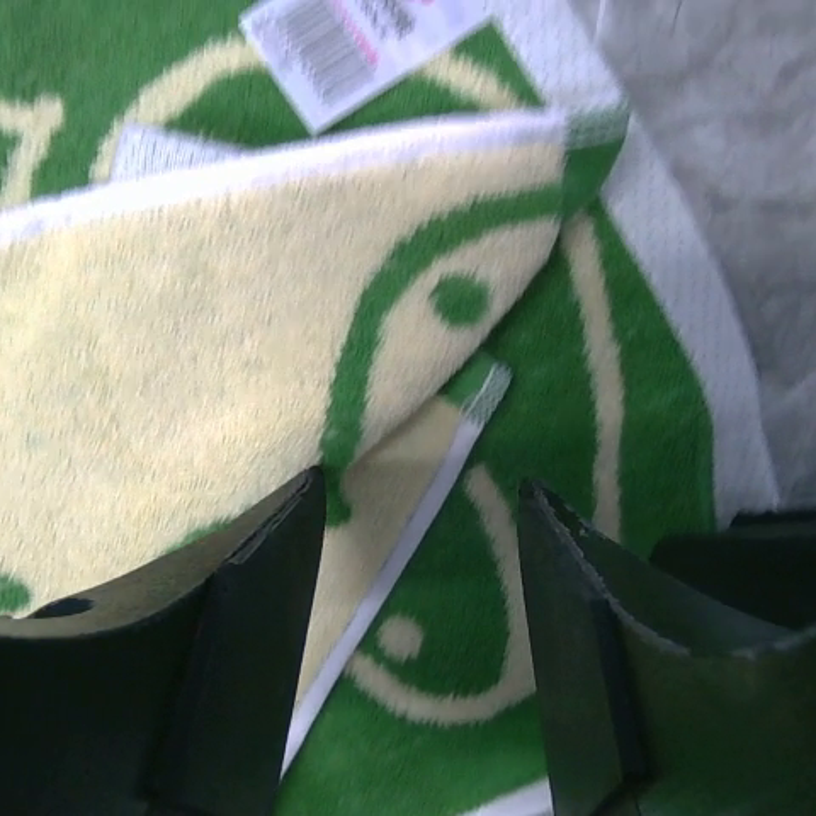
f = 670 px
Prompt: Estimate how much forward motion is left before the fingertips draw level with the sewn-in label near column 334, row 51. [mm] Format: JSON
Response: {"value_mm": 79}

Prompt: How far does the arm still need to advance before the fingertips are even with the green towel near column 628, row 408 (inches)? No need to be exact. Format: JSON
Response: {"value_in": 1}

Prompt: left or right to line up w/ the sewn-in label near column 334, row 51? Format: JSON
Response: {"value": "left"}

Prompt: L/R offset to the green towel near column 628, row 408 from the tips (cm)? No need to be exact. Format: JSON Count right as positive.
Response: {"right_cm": 5}

